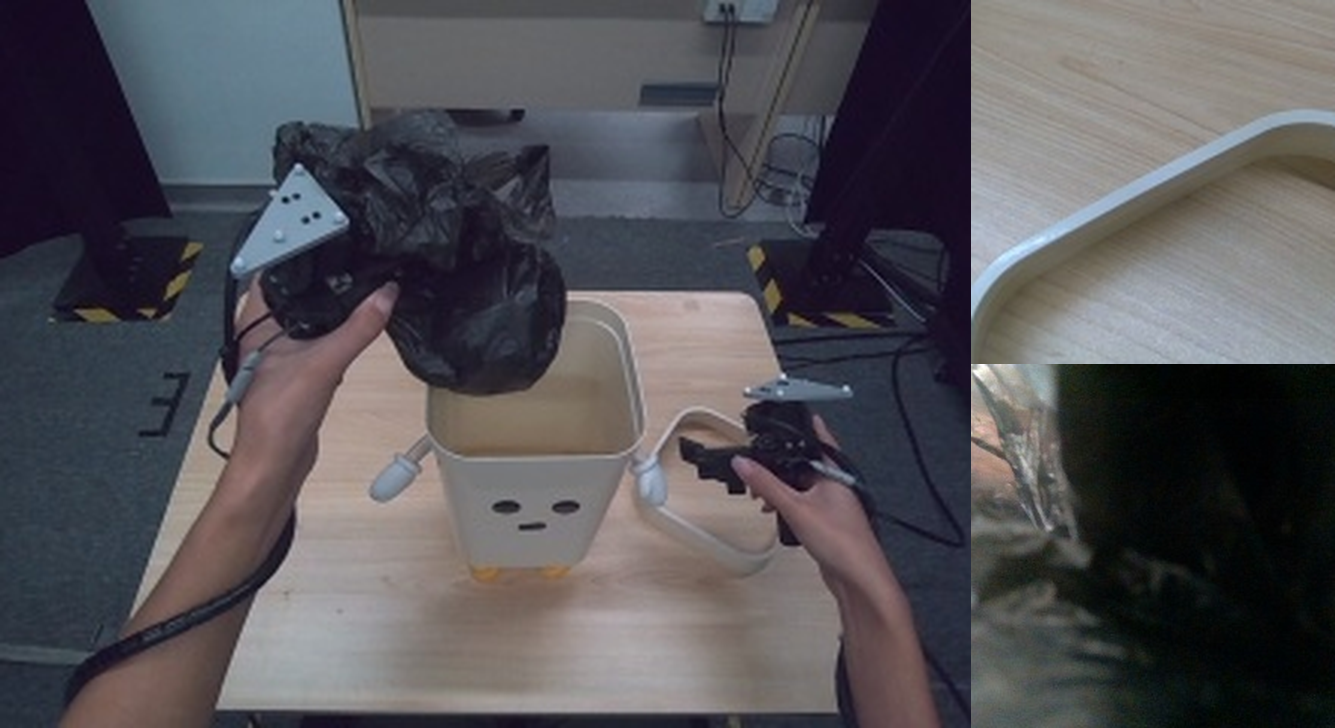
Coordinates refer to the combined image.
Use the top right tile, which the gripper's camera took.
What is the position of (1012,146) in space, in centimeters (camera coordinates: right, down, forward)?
(-6.3, -1.6, 24.5)

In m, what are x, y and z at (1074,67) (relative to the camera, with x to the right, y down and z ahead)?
(-0.038, -0.056, 0.265)

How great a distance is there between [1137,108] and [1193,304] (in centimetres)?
9.2

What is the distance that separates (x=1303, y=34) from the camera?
0.268m

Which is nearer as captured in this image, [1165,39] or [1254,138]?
[1254,138]

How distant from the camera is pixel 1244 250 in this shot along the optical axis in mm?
217

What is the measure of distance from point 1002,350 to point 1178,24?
0.171m

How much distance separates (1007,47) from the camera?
10.79 inches

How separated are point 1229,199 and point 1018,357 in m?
0.101

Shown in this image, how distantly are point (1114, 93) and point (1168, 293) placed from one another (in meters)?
0.098

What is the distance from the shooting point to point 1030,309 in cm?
21.1

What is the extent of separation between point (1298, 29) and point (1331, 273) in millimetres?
124

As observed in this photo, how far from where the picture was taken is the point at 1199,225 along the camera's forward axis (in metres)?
0.224

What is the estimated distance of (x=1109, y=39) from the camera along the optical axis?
27.2 centimetres

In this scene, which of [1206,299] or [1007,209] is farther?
[1007,209]

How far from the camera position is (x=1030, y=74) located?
264 millimetres

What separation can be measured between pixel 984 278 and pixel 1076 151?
7.8 cm

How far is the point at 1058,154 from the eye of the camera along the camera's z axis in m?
0.242

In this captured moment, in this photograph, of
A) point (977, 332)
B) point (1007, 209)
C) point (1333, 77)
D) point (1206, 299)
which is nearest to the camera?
point (977, 332)

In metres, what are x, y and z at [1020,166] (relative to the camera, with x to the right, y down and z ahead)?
(-0.058, -0.007, 0.240)

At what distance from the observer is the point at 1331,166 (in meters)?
0.233

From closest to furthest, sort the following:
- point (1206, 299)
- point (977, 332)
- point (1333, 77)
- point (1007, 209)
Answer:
point (977, 332) < point (1206, 299) < point (1007, 209) < point (1333, 77)

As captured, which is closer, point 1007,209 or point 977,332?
point 977,332
